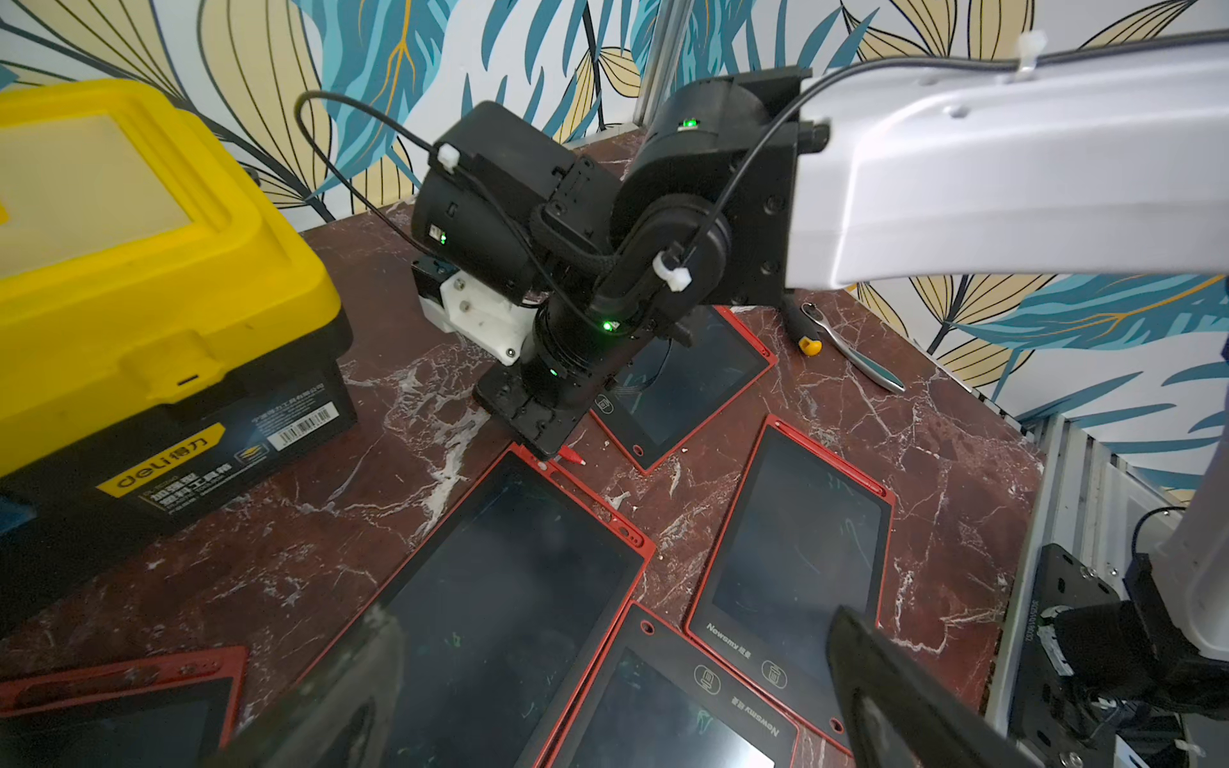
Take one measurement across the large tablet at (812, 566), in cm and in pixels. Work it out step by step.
True span ≈ 22.1 cm
Edges: (764, 692), (851, 466)
Span in the image = √((851 − 764)² + (692 − 466)²) = 242 px
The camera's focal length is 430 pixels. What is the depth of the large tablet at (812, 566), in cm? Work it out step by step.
Distance = focal length × true span / span in the image = 430 × 22.1 / 242 = 39.3 cm
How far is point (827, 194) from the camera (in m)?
0.136
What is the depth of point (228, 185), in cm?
21.2
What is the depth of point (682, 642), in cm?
31.6
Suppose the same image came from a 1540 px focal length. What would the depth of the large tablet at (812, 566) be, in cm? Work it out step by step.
Distance = focal length × true span / span in the image = 1540 × 22.1 / 242 = 140.6 cm
